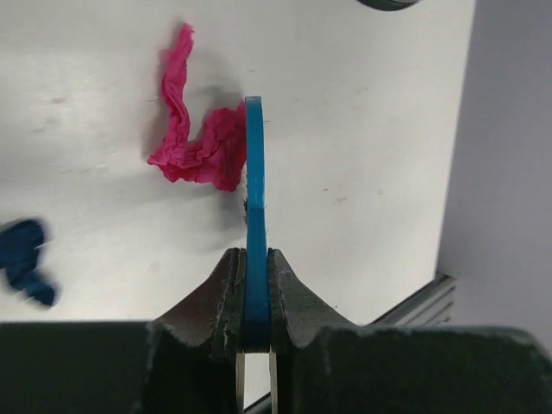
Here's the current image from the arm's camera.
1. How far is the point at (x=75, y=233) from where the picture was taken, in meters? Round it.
The camera is 0.19 meters from the point at (x=75, y=233).
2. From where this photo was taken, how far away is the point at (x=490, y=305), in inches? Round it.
Its depth is about 21 inches.
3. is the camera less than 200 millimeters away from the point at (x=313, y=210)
no
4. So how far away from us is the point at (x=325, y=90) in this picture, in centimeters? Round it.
I'd say 28 centimeters.
